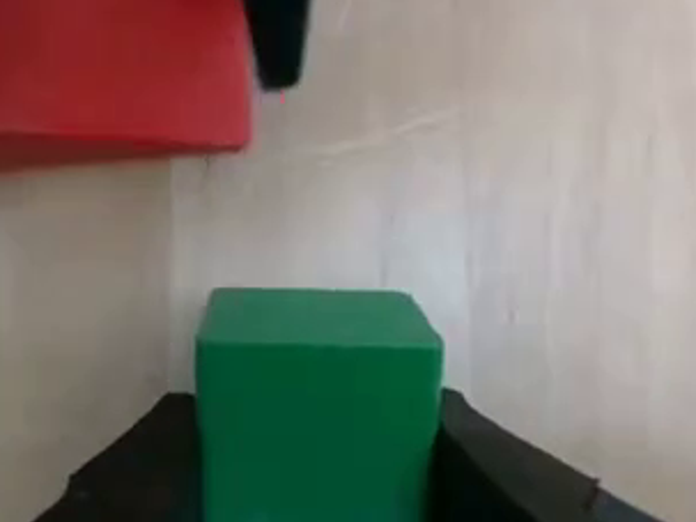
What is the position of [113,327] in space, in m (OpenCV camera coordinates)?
(-0.037, 0.010, 0.113)

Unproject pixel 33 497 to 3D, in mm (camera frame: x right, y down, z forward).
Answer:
(-49, 36, 108)

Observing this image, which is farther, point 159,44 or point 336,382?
point 159,44

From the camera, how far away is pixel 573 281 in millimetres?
119

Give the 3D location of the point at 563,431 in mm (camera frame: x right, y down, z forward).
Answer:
(32, 26, 115)

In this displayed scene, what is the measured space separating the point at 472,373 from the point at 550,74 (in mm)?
49

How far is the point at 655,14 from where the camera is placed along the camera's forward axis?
0.128 metres

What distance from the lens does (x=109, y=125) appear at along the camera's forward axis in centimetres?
10.8

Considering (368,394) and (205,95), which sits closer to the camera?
(368,394)

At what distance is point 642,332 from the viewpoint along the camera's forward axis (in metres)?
0.118

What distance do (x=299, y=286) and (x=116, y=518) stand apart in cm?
5.7

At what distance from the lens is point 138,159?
0.386ft

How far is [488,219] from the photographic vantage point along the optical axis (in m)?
0.120

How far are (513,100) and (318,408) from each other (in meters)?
0.064

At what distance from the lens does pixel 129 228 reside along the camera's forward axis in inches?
4.58

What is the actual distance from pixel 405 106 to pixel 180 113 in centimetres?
3.6

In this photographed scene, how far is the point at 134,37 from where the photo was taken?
0.112 meters

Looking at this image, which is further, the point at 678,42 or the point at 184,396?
the point at 678,42

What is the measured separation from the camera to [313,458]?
0.285 feet

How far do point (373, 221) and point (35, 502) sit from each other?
0.068m

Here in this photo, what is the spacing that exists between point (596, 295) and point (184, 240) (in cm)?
6.4
